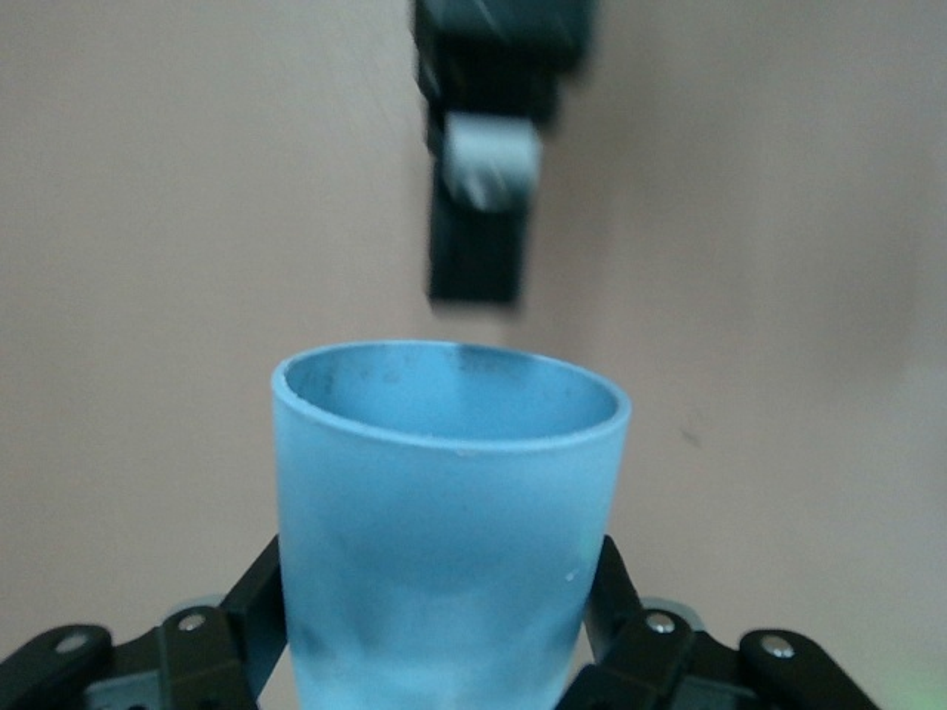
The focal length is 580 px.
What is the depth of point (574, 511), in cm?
11.3
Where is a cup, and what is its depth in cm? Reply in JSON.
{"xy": [449, 469], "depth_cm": 9.2}
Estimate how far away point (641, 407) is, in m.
0.466
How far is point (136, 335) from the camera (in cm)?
45.1
